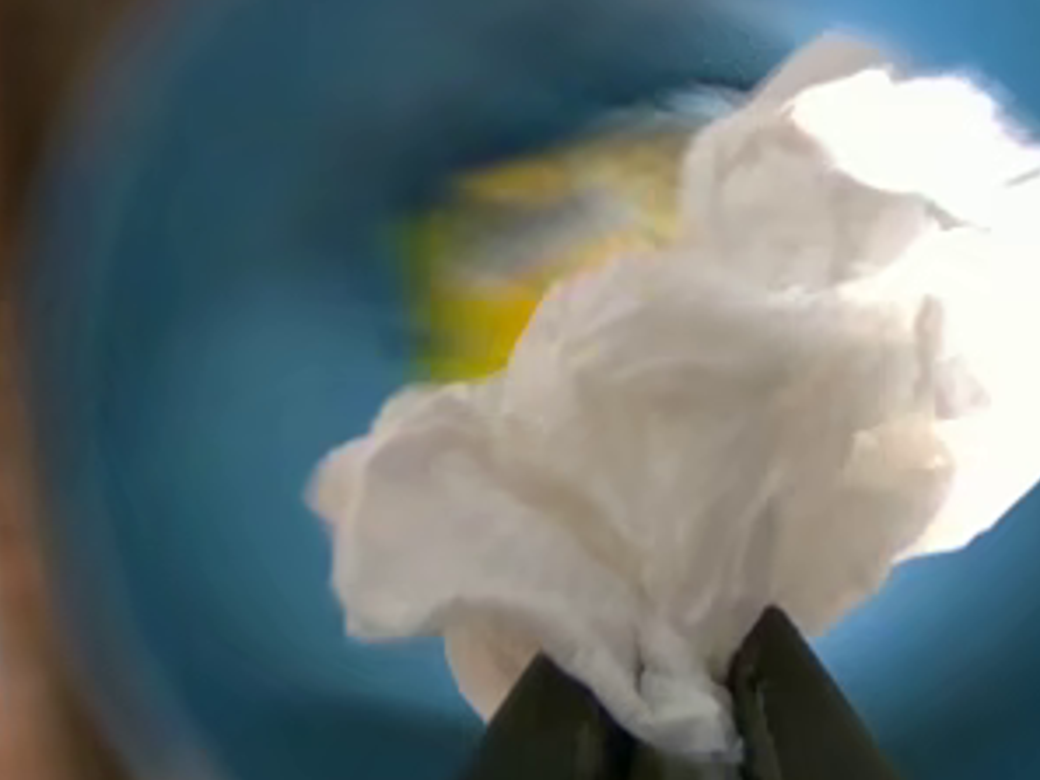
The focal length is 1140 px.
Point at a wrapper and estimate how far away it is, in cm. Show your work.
Position in the image: (498, 260)
Edges: (414, 323), (702, 95)
Span in the image = √((702 - 414)² + (323 - 95)²) = 367 px
True span ≈ 7.6 cm
Depth = focal length × true span / span in the image = 1140 × 7.6 / 367 = 23.6 cm
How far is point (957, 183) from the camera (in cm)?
10.1
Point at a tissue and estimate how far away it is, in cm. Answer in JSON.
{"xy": [761, 379], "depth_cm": 9.4}
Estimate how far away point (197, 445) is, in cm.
19.5
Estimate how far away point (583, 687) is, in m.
0.08
